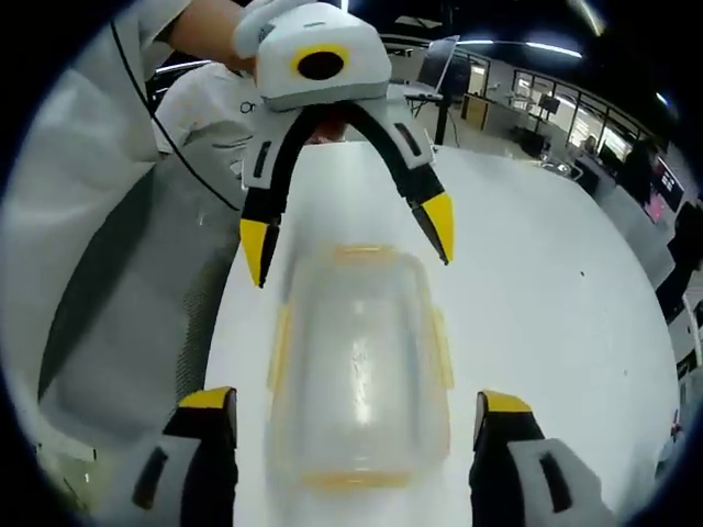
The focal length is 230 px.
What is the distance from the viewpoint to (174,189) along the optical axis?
0.239m

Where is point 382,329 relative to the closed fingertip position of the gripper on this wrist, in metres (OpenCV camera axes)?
(0.019, -0.005, 0.098)

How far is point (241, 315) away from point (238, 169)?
0.659 metres

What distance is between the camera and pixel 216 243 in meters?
0.307

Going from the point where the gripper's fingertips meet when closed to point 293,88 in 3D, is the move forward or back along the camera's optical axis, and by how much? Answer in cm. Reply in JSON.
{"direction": "back", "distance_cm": 2.9}

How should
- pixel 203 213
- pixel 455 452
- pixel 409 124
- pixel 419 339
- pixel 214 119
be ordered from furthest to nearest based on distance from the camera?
pixel 214 119 > pixel 203 213 > pixel 419 339 > pixel 455 452 > pixel 409 124

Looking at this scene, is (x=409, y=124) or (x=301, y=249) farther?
(x=301, y=249)

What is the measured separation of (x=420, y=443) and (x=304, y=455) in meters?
0.100

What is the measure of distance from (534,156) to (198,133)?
489.2 centimetres

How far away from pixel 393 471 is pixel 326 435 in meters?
0.066

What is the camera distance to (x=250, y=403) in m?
0.181

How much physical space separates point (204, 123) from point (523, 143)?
16.854ft

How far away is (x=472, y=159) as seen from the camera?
0.519m

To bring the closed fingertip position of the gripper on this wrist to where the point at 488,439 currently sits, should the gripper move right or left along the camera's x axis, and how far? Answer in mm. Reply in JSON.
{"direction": "right", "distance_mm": 37}

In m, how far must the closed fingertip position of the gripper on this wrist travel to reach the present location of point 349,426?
0.084

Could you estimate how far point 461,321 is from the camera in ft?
0.760

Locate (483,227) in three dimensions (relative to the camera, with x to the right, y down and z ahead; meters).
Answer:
(0.215, -0.084, 0.330)

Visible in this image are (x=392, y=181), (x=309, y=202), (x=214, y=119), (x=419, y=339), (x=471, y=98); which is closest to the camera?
(x=419, y=339)

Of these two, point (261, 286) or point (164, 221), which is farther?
point (164, 221)

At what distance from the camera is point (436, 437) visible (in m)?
0.160

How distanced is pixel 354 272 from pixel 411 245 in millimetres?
92

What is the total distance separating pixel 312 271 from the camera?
274 mm

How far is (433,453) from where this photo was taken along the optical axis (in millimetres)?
150

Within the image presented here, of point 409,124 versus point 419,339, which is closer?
point 409,124

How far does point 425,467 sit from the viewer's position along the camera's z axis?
0.465 ft

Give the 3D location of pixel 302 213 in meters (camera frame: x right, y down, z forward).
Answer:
(-0.080, -0.104, 0.351)

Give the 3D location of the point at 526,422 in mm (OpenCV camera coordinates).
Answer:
(66, 55, 56)
